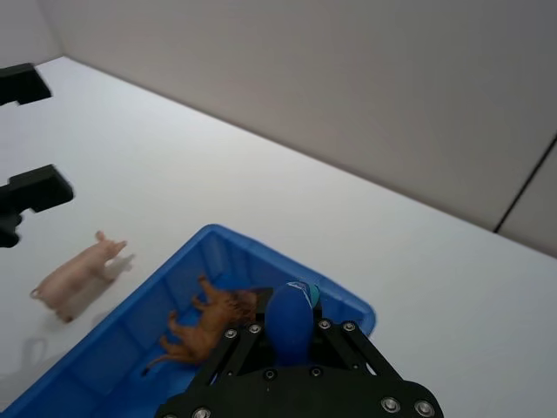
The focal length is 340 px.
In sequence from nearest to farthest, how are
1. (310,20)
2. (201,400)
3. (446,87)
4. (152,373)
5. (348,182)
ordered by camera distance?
(201,400) → (152,373) → (446,87) → (310,20) → (348,182)

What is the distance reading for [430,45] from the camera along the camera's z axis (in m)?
0.343

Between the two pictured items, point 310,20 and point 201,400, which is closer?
point 201,400

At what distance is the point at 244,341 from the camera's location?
14.1 centimetres

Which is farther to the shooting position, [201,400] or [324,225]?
[324,225]

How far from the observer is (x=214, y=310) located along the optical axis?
312 millimetres

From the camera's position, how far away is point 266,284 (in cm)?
32.9

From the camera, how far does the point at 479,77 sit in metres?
0.332

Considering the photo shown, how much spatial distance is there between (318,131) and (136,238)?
0.289 m

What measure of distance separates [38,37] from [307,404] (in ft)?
3.008

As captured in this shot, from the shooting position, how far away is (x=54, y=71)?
71.8cm

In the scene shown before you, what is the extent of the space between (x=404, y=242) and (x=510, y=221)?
128 millimetres

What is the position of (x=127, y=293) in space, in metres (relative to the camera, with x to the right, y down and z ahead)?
(-0.161, 0.091, 0.368)

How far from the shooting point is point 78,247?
16.28 inches

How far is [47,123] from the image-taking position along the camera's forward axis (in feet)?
1.957

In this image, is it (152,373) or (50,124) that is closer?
(152,373)

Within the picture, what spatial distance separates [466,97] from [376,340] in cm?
26.2

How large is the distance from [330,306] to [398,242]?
15.8cm

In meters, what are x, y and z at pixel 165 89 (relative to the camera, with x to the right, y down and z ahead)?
(-0.217, -0.236, 0.669)

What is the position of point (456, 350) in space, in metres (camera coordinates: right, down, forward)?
(0.167, 0.131, 0.314)

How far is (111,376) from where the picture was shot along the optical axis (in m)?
0.285

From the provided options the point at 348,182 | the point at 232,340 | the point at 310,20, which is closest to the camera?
the point at 232,340

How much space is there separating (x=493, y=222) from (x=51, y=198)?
1.474ft
